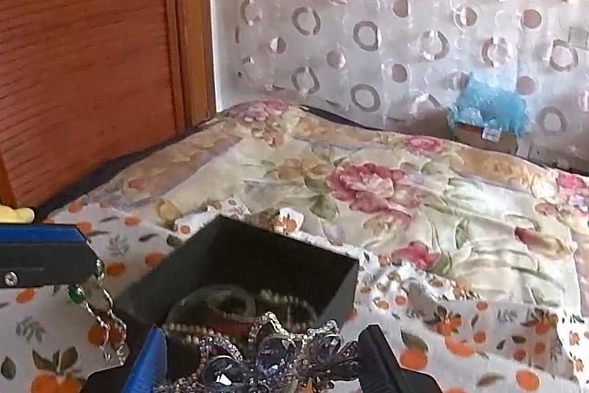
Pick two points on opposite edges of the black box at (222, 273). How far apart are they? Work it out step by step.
Physical size ≈ 15.8 cm
Endpoints: (140, 279), (358, 265)
Size in pixels = √((358 - 140)² + (279 - 265)²) = 218 px
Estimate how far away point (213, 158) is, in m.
1.15
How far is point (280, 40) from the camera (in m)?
2.04
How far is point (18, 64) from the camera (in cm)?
81.2
